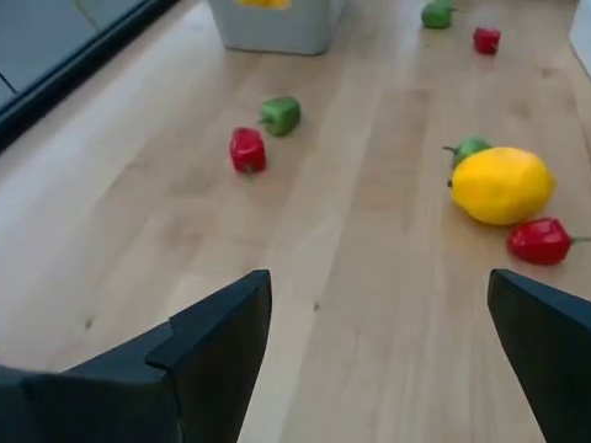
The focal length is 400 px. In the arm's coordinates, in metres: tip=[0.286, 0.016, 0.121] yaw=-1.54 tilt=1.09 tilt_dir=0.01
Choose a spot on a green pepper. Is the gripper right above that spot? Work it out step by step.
Green pepper: at (280, 111)
Going straight down, the gripper lands at: (357, 431)
Offset right in the picture ≈ -0.063 m
Offset up in the picture ≈ 0.243 m
Picture right, in the arm's axes = (cos(yaw), sin(yaw)) = (cos(-1.54), sin(-1.54)) = (0.031, -1.000)
Picture up, in the arm's axes = (-sin(yaw), cos(yaw)) = (1.000, 0.031)
Move = offset right × picture right + offset up × picture up = -0.063 × (0.031, -1.000) + 0.243 × (1.000, 0.031) = (0.241, 0.071) m
Target = tip + move = (0.286, 0.016) + (0.241, 0.071) = (0.527, 0.087) m
Length of the move = √(0.241² + 0.071²) = 0.251 m
Lined up (within 0.02 m)? 0.251 ≥ 0.02, so no
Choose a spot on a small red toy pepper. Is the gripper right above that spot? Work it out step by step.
Small red toy pepper: at (539, 240)
Going straight down, the gripper lands at: (357, 431)
Offset right in the picture ≈ 0.120 m
Offset up in the picture ≈ 0.107 m
Picture right, in the arm's axes = (cos(yaw), sin(yaw)) = (cos(-1.54), sin(-1.54)) = (0.031, -1.000)
Picture up, in the arm's axes = (-sin(yaw), cos(yaw)) = (1.000, 0.031)
Move = offset right × picture right + offset up × picture up = 0.120 × (0.031, -1.000) + 0.107 × (1.000, 0.031) = (0.111, -0.117) m
Target = tip + move = (0.286, 0.016) + (0.111, -0.117) = (0.397, -0.101) m
Length of the move = √(0.111² + (-0.117)²) = 0.161 m
Lined up (within 0.02 m)? 0.161 ≥ 0.02, so no
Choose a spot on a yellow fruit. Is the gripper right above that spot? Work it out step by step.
Yellow fruit: at (501, 180)
Going straight down, the gripper lands at: (357, 431)
Offset right in the picture ≈ 0.096 m
Offset up in the picture ≈ 0.140 m
Picture right, in the arm's axes = (cos(yaw), sin(yaw)) = (cos(-1.54), sin(-1.54)) = (0.031, -1.000)
Picture up, in the arm's axes = (-sin(yaw), cos(yaw)) = (1.000, 0.031)
Move = offset right × picture right + offset up × picture up = 0.096 × (0.031, -1.000) + 0.140 × (1.000, 0.031) = (0.143, -0.092) m
Target = tip + move = (0.286, 0.016) + (0.143, -0.092) = (0.429, -0.076) m
Length of the move = √(0.143² + (-0.092)²) = 0.170 m
Lined up (within 0.02 m)? 0.170 ≥ 0.02, so no
